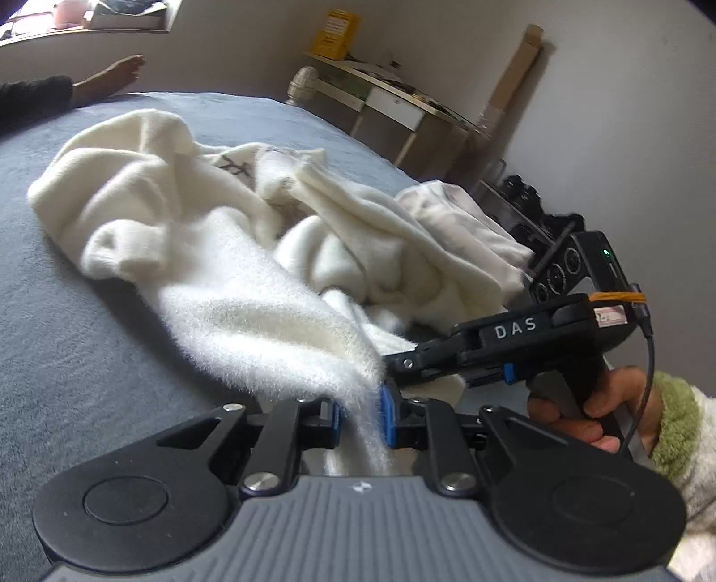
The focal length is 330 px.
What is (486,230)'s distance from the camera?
52.9cm

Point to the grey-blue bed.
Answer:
(67, 358)

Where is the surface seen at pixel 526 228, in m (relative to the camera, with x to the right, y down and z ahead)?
(0.778, -0.350, 1.393)

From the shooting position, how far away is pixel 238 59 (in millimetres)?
1203

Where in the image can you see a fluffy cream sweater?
[215, 251]

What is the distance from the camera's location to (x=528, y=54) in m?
1.16

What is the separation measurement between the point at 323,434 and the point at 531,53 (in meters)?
1.89

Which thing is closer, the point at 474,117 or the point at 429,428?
the point at 429,428

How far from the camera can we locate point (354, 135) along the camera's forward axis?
4.799ft

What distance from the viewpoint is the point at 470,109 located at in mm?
1468

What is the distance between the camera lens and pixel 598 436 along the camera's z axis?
15.1 centimetres

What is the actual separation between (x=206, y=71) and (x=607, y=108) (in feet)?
6.31

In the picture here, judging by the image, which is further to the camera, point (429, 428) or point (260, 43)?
point (260, 43)

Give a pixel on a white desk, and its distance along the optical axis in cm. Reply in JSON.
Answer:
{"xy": [394, 108], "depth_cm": 125.8}

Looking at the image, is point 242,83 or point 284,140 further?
point 242,83

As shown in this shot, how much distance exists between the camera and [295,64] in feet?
4.61

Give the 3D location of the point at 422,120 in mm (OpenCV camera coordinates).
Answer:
(255, -762, 1215)

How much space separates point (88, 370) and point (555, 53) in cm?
199.0

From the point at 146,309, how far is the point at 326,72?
172.3 cm

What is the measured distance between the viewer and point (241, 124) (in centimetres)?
60.5
